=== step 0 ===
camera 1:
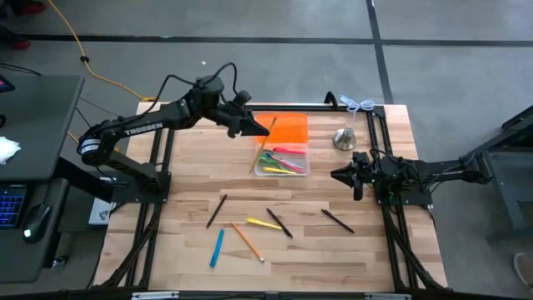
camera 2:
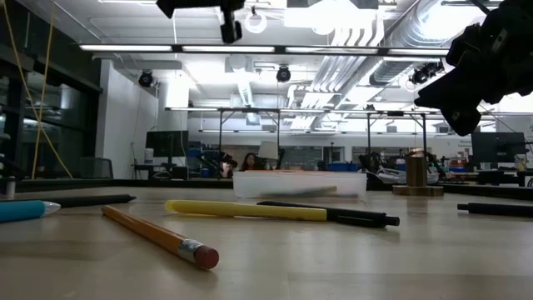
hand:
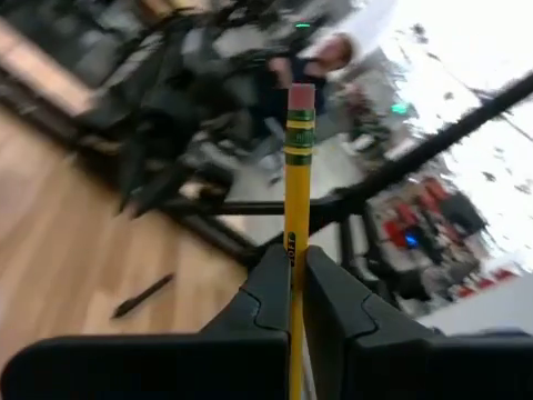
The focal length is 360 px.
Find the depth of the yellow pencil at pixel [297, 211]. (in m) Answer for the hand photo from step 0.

0.10 m

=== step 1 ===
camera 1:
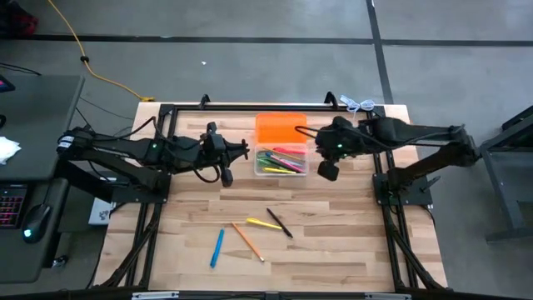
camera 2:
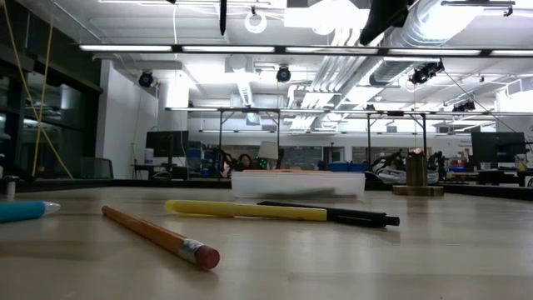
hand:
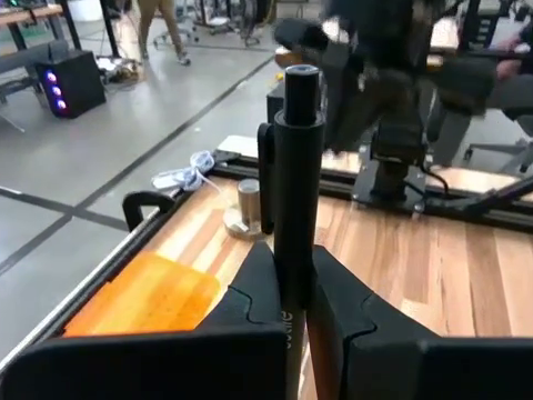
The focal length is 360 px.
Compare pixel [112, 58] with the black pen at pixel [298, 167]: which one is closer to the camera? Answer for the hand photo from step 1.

the black pen at pixel [298, 167]

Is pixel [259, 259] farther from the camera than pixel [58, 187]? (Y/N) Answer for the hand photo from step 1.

N

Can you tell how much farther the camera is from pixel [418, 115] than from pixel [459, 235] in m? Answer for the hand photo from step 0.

1.02 m

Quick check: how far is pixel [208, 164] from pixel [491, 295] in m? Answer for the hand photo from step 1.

0.54 m

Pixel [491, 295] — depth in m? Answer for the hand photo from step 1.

0.50 m

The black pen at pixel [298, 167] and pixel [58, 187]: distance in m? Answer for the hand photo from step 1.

2.65 m

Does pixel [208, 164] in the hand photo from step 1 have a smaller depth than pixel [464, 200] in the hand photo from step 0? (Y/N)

Y

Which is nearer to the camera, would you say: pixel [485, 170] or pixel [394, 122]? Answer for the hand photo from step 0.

pixel [485, 170]

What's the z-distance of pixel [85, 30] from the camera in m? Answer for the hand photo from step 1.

4.53 m

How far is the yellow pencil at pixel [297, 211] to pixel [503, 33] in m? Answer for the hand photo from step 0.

4.69 m

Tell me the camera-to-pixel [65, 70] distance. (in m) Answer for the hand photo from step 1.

3.13 m

